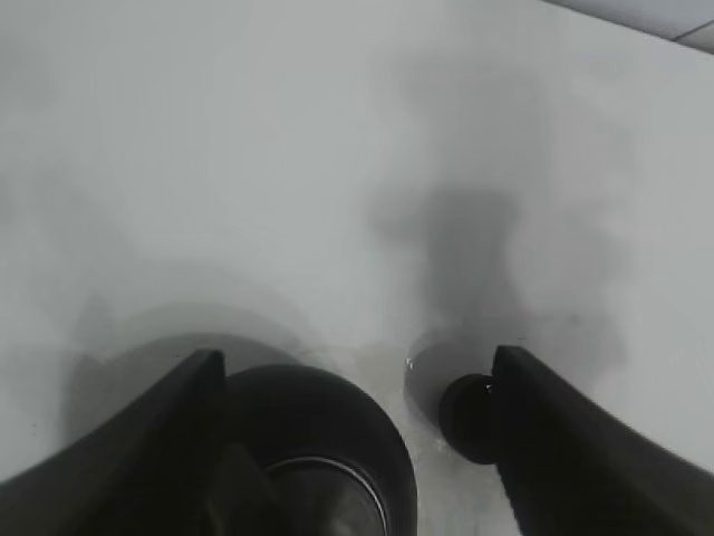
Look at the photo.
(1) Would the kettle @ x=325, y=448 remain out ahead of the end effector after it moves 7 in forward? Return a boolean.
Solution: false
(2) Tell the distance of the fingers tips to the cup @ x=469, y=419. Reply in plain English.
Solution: About 10.2 in from the cup @ x=469, y=419.
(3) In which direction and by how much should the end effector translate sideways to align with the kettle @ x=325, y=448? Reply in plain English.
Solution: I'd say 0.5 in left.
